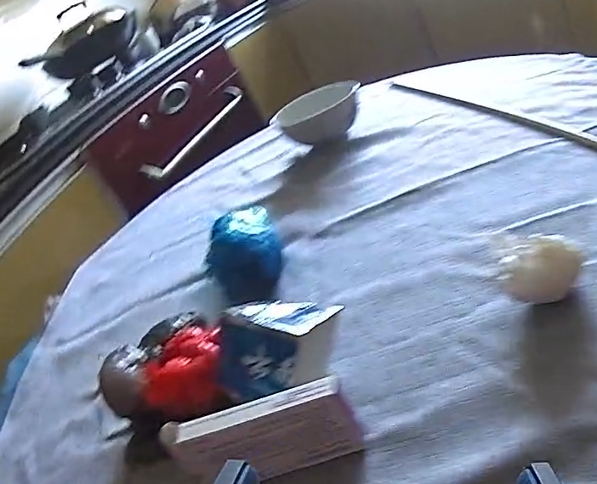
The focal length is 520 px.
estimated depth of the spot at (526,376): 26 cm
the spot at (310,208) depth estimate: 54 cm
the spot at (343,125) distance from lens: 64 cm
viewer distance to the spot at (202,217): 66 cm
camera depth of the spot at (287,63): 161 cm
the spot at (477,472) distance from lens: 23 cm
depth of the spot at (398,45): 153 cm
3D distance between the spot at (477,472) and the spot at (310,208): 35 cm
